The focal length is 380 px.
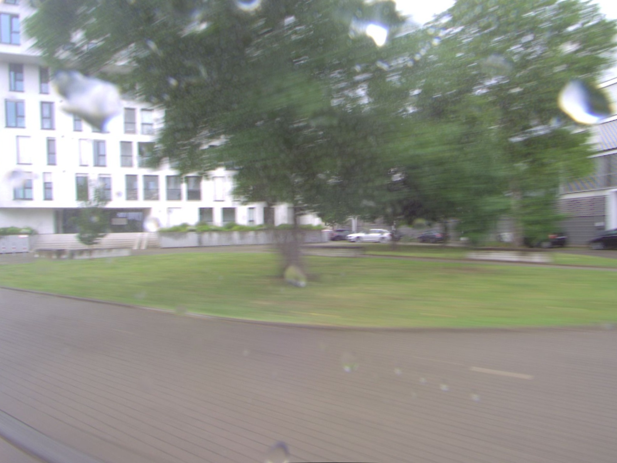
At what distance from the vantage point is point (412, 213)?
24.2m

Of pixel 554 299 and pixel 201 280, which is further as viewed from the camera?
pixel 201 280

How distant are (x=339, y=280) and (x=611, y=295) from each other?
5.79 meters

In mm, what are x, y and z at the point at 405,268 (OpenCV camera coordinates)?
(3158, 1147, 12093)

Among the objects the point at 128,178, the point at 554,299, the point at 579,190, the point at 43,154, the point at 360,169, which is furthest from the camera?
the point at 128,178

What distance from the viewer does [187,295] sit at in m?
8.15

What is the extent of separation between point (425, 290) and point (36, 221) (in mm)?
38693

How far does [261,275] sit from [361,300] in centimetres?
467

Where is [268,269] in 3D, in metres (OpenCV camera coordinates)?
(-1.33, 1.24, 12.99)

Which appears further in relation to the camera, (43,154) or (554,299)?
(43,154)

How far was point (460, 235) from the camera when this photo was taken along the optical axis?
1077 centimetres

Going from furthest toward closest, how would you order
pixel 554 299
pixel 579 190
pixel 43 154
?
pixel 43 154 > pixel 579 190 > pixel 554 299

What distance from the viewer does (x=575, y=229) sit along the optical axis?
98.2 ft

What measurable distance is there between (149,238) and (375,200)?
27909mm

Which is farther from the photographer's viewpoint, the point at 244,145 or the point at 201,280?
the point at 201,280

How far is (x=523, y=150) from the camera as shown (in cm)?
2041

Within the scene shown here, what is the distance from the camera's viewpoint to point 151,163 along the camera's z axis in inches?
312

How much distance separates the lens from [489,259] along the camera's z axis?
14.7 meters

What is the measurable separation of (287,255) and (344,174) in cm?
247

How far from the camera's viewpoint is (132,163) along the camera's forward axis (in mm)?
37600

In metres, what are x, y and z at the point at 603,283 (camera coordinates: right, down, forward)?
(6.64, 1.13, 8.12)

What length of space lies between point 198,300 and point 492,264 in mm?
10741

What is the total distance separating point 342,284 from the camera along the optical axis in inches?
362
